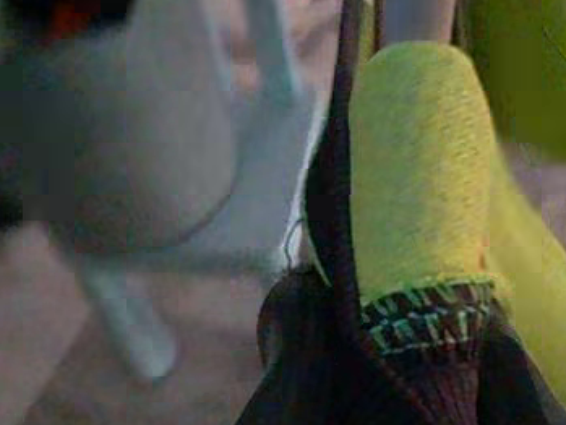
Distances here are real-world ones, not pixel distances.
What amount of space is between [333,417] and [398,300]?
13 millimetres

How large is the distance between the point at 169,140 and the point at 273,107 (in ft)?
0.81

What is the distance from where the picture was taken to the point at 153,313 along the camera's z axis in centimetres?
94.7

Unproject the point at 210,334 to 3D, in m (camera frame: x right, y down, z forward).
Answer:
(-0.111, 0.189, 1.006)

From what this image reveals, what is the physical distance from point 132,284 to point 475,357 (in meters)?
0.87

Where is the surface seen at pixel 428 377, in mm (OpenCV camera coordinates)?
(14, 16, 61)

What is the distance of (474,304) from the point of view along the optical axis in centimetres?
6.3

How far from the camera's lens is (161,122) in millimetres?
654

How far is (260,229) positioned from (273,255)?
37 millimetres

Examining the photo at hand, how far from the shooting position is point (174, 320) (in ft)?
3.41

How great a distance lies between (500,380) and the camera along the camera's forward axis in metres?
0.06

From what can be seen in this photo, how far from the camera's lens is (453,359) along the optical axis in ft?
0.20

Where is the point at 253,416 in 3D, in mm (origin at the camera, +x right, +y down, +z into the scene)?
(-3, 19, 61)

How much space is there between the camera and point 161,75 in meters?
0.63

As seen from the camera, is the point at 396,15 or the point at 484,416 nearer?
the point at 484,416

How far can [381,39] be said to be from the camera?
0.08 m

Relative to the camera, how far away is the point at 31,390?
101.9 centimetres

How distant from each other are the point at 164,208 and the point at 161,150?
71mm
